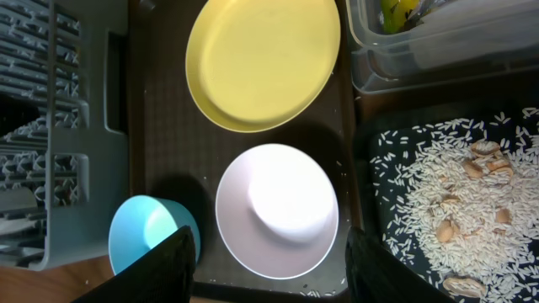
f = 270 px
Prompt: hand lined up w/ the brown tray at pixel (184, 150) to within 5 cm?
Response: No.

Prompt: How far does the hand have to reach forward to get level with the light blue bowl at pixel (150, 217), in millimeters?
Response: 218 mm.

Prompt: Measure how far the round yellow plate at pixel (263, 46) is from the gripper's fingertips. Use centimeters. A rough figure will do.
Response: 26 cm.

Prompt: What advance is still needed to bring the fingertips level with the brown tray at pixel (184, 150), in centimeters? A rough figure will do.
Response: 25 cm.

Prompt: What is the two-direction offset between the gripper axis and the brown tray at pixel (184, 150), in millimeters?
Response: Left 108 mm; down 75 mm.

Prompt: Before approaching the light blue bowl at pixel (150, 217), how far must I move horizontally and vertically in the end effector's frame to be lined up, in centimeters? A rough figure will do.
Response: Left 16 cm; down 16 cm.

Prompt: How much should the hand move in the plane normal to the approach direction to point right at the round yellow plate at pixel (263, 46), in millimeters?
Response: Left 6 mm; up 50 mm.

